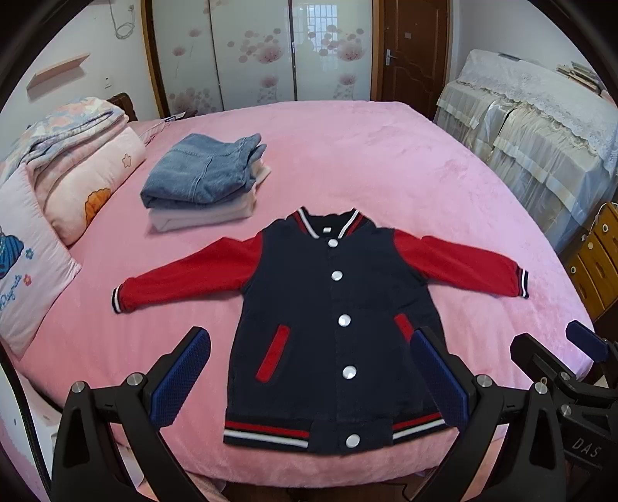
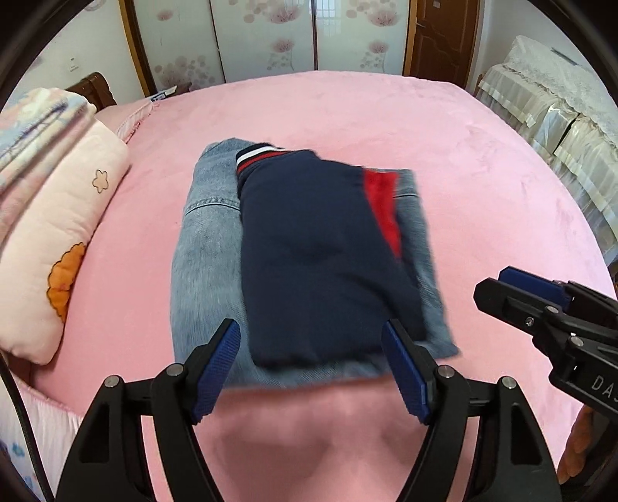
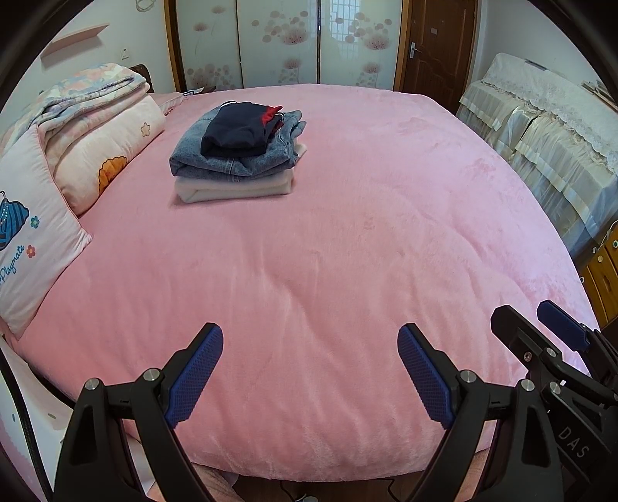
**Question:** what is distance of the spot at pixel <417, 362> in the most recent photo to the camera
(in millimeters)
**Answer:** about 84 mm

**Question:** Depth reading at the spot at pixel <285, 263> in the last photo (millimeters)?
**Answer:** about 359 mm

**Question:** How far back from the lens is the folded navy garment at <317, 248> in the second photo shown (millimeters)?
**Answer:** about 175 mm

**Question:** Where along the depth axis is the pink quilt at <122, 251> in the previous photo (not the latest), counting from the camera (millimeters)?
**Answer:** about 360 mm

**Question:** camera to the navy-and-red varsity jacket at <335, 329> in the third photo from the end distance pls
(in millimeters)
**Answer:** about 317 mm

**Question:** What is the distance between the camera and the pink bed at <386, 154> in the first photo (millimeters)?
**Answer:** about 688 mm

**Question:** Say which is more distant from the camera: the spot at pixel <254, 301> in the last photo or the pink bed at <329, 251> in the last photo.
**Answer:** the pink bed at <329, 251> in the last photo

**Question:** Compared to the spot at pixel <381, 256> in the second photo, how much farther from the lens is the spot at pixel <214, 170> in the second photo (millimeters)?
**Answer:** about 75 mm

